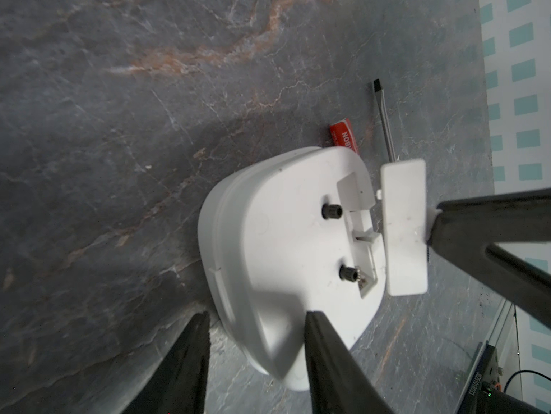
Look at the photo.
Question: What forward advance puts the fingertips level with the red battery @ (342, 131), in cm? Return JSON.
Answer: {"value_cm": 9.9}

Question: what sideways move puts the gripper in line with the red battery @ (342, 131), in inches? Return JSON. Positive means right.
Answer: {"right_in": 2.4}

